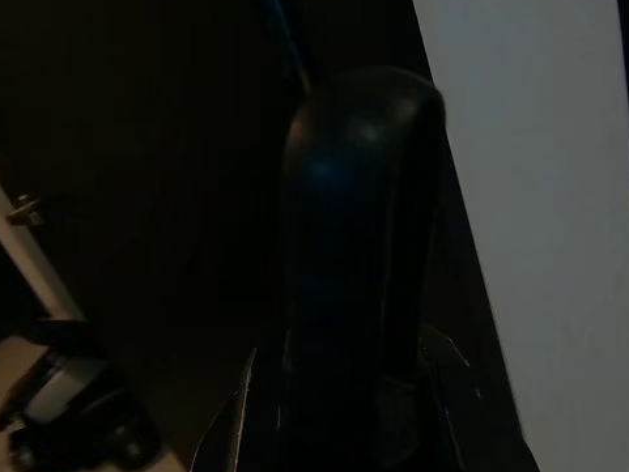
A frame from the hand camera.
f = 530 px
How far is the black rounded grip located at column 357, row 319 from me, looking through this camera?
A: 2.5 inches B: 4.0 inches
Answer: A
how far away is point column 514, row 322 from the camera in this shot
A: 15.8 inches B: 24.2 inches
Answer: B
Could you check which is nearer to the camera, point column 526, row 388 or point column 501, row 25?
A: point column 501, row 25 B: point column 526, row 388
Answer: A
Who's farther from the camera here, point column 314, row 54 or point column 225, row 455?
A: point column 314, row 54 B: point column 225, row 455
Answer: A
